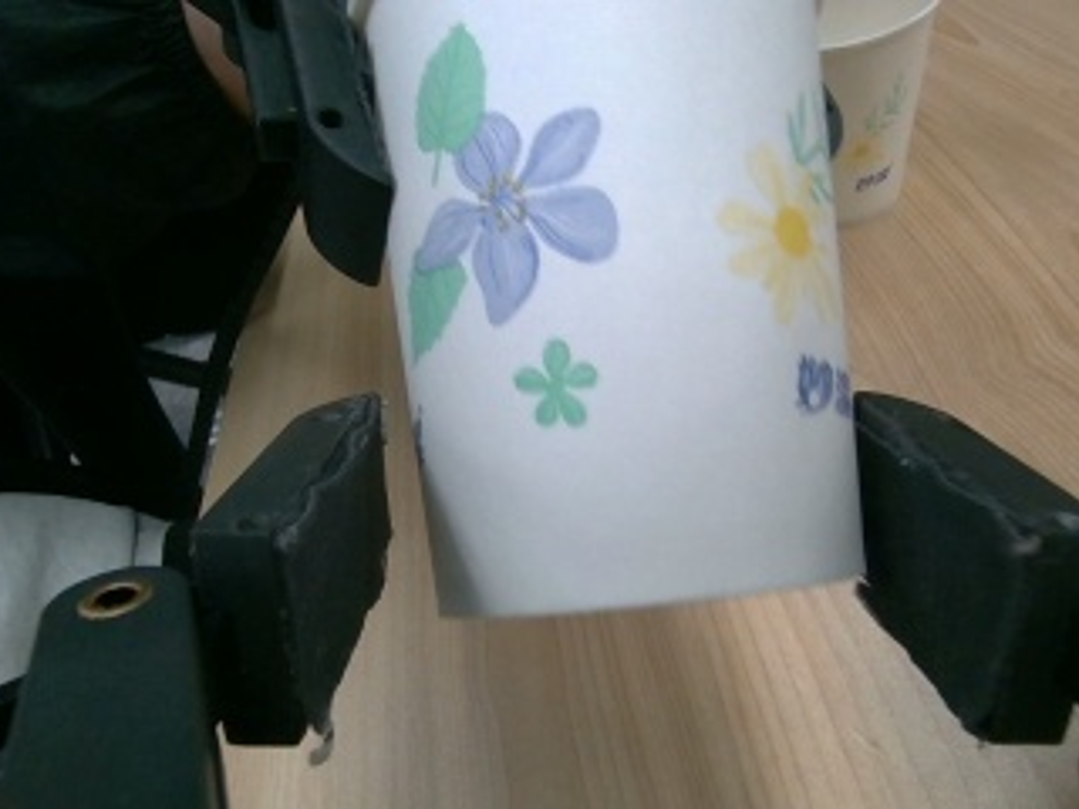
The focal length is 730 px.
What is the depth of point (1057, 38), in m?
0.352
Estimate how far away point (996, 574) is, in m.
0.070
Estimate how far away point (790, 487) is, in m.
0.087
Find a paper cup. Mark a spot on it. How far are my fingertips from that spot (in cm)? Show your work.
Where the fingertips would meet: at (612, 460), depth ≈ 11.2 cm
Paper cup: at (611, 254), depth ≈ 8.5 cm
Ahead = object depth - fingertip depth = 8.5 - 11.2 = -2.7 cm
Right of the fingertips ≈ -0.2 cm
Down from the fingertips ≈ -2.6 cm
Distance = √(ahead² + right² + down²) = √((-2.7)² + (-0.2)² + (-2.6)²) = 3.8 cm
